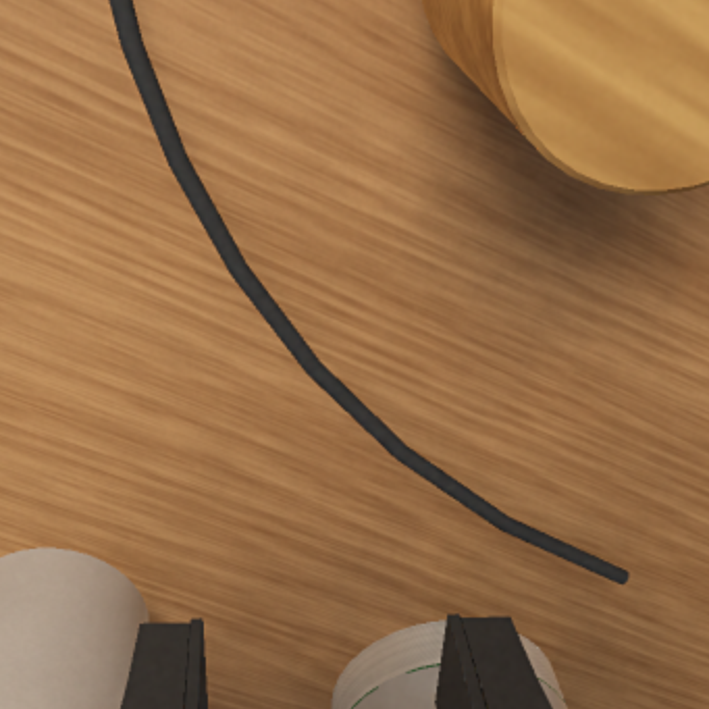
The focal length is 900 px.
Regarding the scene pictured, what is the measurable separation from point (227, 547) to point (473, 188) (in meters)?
0.107

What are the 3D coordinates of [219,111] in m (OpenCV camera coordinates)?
(-0.026, -0.046, 0.177)

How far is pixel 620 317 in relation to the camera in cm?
20.6

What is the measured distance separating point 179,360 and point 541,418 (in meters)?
0.086

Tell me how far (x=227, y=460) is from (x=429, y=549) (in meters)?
0.059

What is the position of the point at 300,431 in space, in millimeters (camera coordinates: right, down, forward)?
(-13, 18, 212)

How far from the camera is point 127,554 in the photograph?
22.5 cm

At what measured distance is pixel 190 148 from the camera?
7.06 inches

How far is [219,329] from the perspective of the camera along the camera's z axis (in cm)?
19.8

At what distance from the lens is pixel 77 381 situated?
0.657ft

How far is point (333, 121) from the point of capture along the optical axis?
0.180 meters

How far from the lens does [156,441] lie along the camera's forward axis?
21.0 cm

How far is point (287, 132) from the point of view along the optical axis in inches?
7.08

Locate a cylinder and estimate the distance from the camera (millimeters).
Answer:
[645, 7], 116 millimeters
